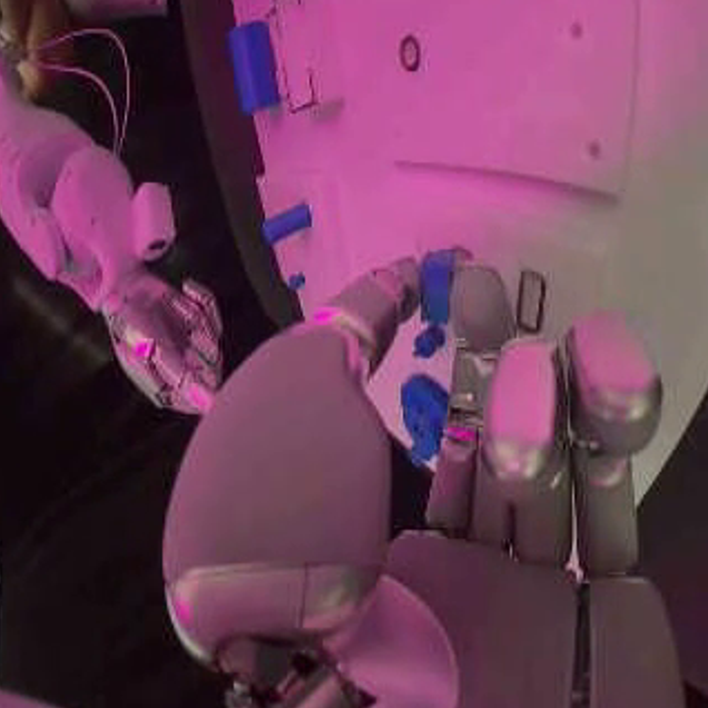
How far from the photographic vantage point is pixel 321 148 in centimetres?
19.4

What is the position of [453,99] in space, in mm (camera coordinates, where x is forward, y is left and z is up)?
(100, -35, 81)

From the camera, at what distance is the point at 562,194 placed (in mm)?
85

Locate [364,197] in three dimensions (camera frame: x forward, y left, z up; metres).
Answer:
(0.178, -0.004, 0.077)

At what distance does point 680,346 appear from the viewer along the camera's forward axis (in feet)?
0.213

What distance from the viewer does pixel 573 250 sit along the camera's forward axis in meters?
0.089

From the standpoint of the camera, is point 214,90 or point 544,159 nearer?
point 544,159

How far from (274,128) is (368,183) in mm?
128

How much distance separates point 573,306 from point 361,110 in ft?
0.439

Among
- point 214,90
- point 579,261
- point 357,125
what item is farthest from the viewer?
point 214,90

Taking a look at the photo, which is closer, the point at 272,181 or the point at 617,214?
the point at 617,214

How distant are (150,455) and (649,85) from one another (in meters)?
1.205

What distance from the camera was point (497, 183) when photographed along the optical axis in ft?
0.345

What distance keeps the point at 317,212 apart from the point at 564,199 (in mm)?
181

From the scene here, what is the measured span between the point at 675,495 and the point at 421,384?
16.8 centimetres

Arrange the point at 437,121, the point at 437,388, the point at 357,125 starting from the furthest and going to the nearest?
1. the point at 437,388
2. the point at 357,125
3. the point at 437,121

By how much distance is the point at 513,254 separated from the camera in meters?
0.111

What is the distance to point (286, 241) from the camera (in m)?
0.296

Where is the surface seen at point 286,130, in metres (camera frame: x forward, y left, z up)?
(0.224, 0.061, 0.144)

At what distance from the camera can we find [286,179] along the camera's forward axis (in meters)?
0.252

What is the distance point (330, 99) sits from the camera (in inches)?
6.08

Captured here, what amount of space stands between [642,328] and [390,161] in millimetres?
133

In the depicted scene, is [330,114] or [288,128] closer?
[330,114]
